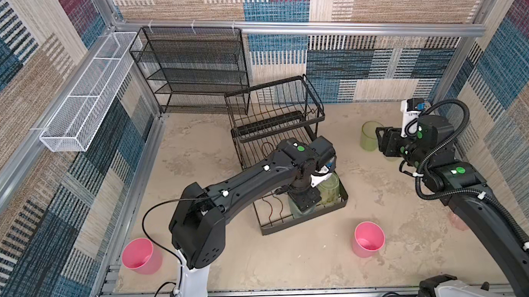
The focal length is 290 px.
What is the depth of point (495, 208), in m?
0.487
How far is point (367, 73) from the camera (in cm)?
116.9
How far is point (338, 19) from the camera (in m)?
0.982
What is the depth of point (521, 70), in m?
0.811
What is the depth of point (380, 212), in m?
0.939
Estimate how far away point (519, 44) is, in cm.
81.8
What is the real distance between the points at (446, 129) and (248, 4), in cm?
69.6
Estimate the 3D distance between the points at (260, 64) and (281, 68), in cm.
8.5
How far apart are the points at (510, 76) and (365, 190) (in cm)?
54.9
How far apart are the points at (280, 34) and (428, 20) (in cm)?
50.6
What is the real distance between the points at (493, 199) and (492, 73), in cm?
60.7
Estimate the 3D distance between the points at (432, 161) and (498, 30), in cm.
61.7
